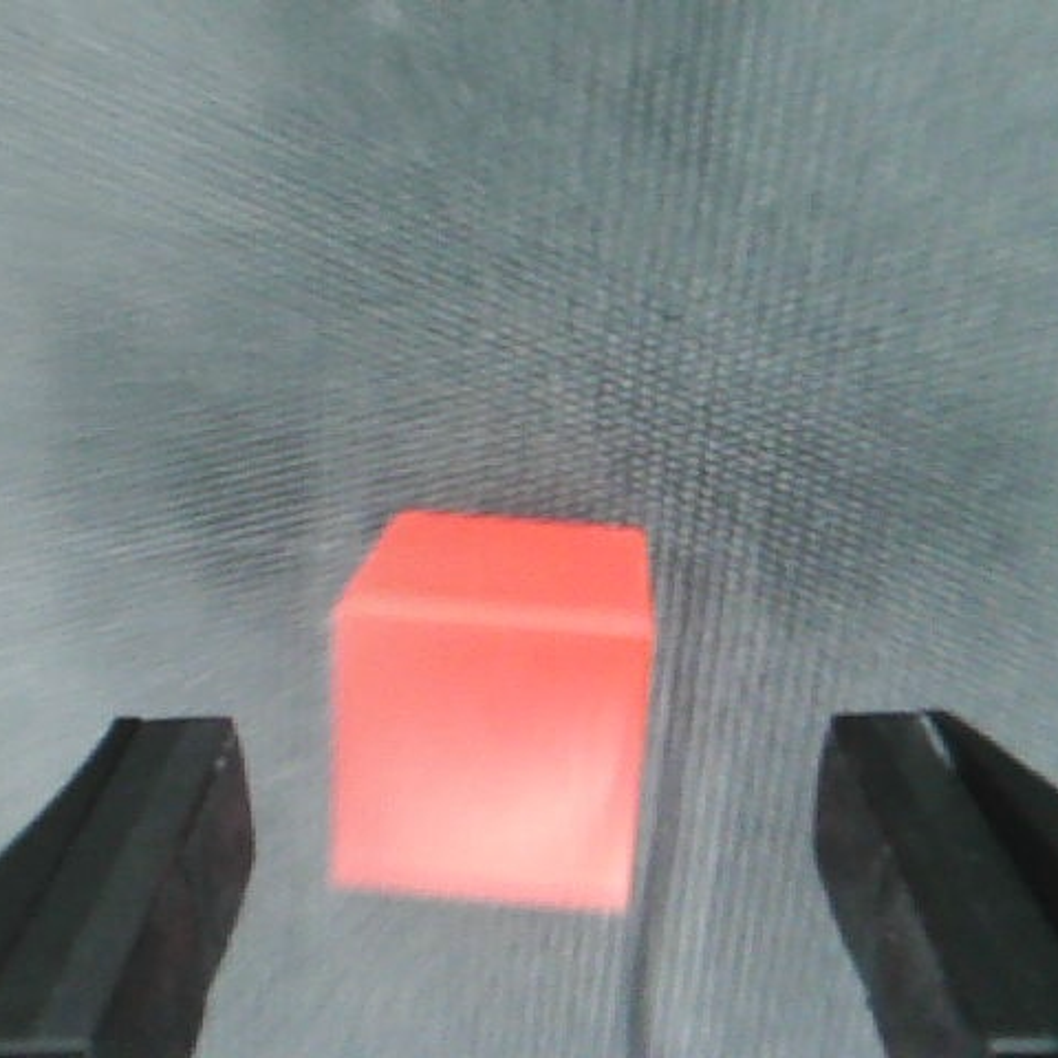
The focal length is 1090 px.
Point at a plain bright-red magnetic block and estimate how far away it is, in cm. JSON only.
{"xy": [492, 638], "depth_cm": 11.3}
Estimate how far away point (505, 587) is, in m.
0.12
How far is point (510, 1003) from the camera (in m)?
0.16
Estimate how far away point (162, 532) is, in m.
0.14
